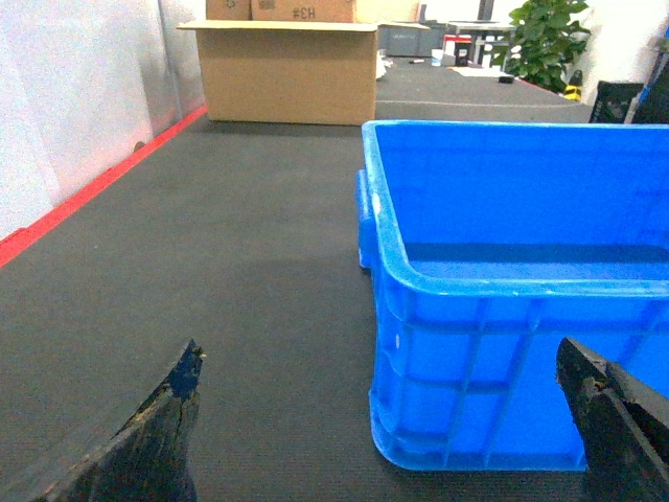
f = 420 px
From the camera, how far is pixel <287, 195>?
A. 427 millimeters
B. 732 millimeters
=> B
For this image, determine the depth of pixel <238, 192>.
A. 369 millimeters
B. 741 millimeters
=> B
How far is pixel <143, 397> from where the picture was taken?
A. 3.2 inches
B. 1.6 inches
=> A
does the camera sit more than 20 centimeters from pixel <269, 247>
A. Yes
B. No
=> A
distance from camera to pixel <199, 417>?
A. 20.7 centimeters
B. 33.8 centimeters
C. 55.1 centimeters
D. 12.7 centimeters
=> B
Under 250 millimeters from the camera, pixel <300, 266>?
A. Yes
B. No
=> B
